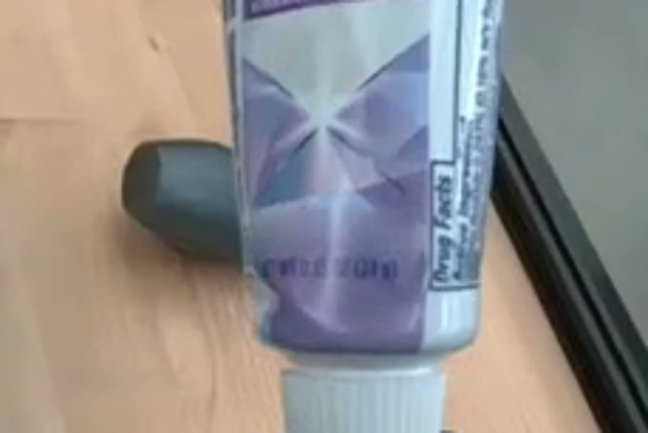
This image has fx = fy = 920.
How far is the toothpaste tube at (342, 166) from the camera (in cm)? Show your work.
Real span ≈ 2.6 cm
Opposite edges: (238, 158), (486, 178)
Span in the image = sqrt((486 - 238)^2 + (178 - 158)^2) = 249 px
Distance from the camera = focal length * real span / span in the image = 920 * 2.6 / 249 = 9.6 cm
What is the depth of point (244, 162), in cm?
10.0
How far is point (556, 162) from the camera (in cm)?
204.4
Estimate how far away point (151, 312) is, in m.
0.365
